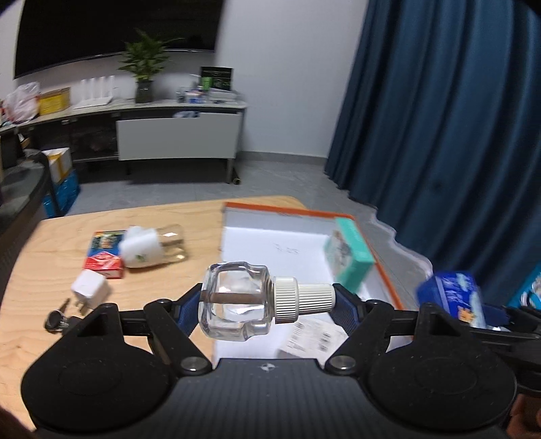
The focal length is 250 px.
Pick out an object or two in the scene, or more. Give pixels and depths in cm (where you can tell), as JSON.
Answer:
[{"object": "clear glass bottle", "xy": [233, 301]}, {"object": "white plug", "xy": [89, 291], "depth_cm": 23.2}, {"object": "key fob", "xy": [55, 320]}, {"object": "white-capped bottle", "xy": [151, 248], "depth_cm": 29.7}, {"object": "orange-edged white box", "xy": [270, 232], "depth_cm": 42.4}, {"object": "blue floss-pick box", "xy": [450, 299], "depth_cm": 15.3}]

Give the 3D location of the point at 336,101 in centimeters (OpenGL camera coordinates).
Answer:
(45.9, 89.4, -152.6)

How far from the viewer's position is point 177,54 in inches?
43.37

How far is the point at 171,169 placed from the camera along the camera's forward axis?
54.61 inches

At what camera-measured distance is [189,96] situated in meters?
1.082

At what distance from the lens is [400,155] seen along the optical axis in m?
1.146

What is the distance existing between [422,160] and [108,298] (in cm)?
125.3

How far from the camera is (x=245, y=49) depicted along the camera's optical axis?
46.73 inches

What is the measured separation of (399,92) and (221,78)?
0.970m

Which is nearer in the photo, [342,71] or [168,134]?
[168,134]

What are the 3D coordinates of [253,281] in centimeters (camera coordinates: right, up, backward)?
(-0.9, -2.6, -13.2)

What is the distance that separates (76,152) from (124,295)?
120.0cm

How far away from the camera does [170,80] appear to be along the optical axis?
1193mm

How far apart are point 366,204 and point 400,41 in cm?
100.3

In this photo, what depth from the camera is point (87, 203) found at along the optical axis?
98.7cm

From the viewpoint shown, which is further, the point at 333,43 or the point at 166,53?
the point at 333,43

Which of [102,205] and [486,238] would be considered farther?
[102,205]

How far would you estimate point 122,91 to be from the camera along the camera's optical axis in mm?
1105
